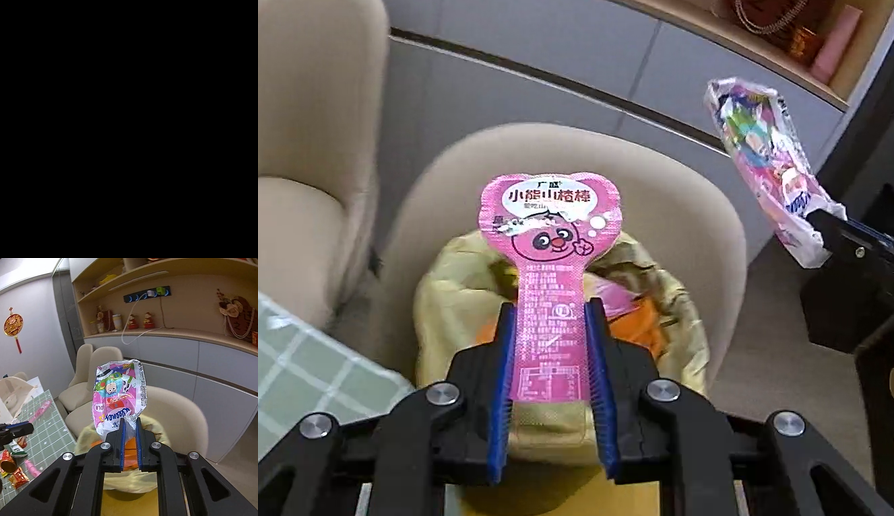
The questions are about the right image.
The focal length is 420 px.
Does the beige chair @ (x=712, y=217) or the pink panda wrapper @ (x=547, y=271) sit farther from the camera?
The beige chair, by depth.

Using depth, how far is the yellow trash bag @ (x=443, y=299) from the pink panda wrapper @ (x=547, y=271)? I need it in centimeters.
The distance is about 18.4 cm.

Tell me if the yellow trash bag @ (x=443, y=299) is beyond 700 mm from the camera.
no

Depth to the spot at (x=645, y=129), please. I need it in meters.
Depth: 0.785 m.

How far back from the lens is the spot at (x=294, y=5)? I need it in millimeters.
542 mm or so.

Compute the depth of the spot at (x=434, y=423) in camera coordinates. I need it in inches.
I'd estimate 2.7 in.

